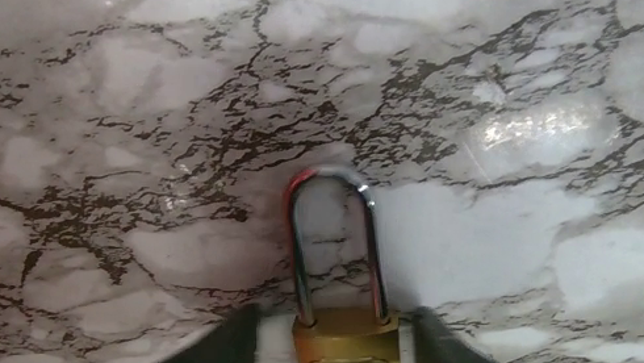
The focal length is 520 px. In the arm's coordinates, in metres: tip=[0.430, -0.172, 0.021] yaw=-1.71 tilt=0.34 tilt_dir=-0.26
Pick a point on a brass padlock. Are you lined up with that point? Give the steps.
Brass padlock: pixel (347, 351)
Spot straight below the gripper: (335, 314)
Offset right in the picture ≈ 0.003 m
Offset up in the picture ≈ -0.006 m
Picture right, in the arm's axes = (cos(yaw), sin(yaw)) = (cos(-1.71), sin(-1.71)) = (-0.139, -0.990)
Picture up, in the arm's axes = (-sin(yaw), cos(yaw)) = (0.990, -0.139)
Move = offset right * picture right + offset up * picture up = 0.003 * (-0.139, -0.990) + (-0.006) * (0.990, -0.139) = (-0.006, -0.002) m
Target = tip + move = (0.430, -0.172) + (-0.006, -0.002) = (0.424, -0.174) m
Length of the move = sqrt((-0.006)^2 + (-0.002)^2) = 0.006 m
Lined up (within 0.02 m)? 0.006 < 0.02, so yes
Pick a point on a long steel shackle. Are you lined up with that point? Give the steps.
Long steel shackle: pixel (329, 237)
Spot straight below the gripper: (335, 314)
Offset right in the picture ≈ -0.001 m
Offset up in the picture ≈ 0.025 m
Picture right, in the arm's axes = (cos(yaw), sin(yaw)) = (cos(-1.71), sin(-1.71)) = (-0.139, -0.990)
Picture up, in the arm's axes = (-sin(yaw), cos(yaw)) = (0.990, -0.139)
Move = offset right * picture right + offset up * picture up = -0.001 * (-0.139, -0.990) + 0.025 * (0.990, -0.139) = (0.025, -0.002) m
Target = tip + move = (0.430, -0.172) + (0.025, -0.002) = (0.455, -0.174) m
Length of the move = sqrt(0.025^2 + (-0.002)^2) = 0.025 m
Lined up (within 0.02 m)? 0.025 >= 0.02, so no
